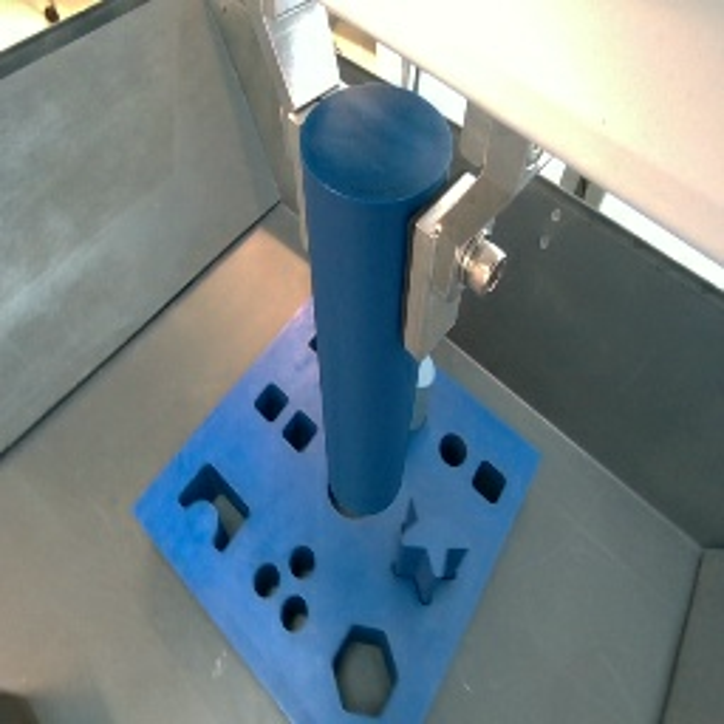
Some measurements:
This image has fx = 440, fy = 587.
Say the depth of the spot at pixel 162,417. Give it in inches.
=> Approx. 16.6 inches
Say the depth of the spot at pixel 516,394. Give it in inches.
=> Approx. 17.3 inches
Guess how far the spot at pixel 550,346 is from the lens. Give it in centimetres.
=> Approx. 39.9 centimetres
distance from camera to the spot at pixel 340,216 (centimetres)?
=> Approx. 11.0 centimetres
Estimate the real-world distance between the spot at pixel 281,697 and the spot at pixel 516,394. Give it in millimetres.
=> Approx. 296 millimetres
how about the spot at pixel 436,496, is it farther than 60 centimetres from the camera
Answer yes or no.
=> No
